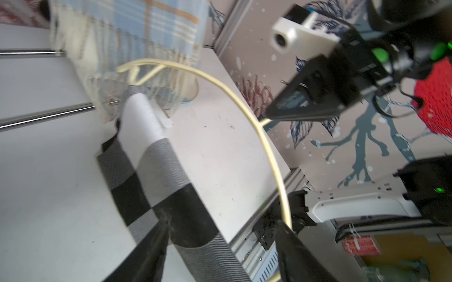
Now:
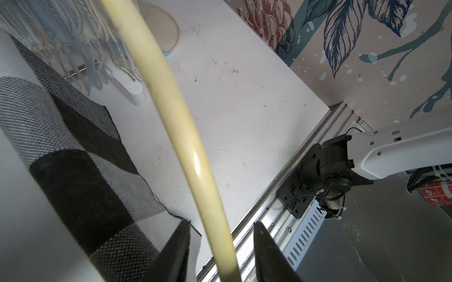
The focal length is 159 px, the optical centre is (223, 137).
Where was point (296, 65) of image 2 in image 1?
[270, 133]
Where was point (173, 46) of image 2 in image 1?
[193, 97]
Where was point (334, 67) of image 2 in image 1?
[295, 142]
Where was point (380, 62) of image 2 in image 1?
[322, 148]
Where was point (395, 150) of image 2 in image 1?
[331, 204]
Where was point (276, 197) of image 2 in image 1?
[252, 231]
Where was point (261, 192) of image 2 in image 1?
[242, 224]
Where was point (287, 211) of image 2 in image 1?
[259, 243]
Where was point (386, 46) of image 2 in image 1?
[325, 139]
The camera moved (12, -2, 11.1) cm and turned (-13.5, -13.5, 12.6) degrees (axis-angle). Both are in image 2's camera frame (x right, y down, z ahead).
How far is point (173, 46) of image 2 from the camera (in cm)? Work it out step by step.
Same point in image 1: (193, 97)
Lens distortion: small, but non-square pixels can throw off triangulation
Estimated depth: about 44.8 cm
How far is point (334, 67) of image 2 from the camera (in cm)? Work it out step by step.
Same point in image 1: (295, 142)
Lens distortion: small
With the camera's turn undone = (295, 142) rotated by (13.5, 13.5, -12.6) degrees = (345, 78)
Shift in x = 345 - 334 = 11 px
Pixels from centre = 345 - 223 = 122 px
Depth = (focal length * move right - pixels from centre * move ahead) / shift = (159 * 12 - 122 * 11.1) / 11 = (1908 - 1354.2) / 11 = 553.8 / 11 = 50.3 cm
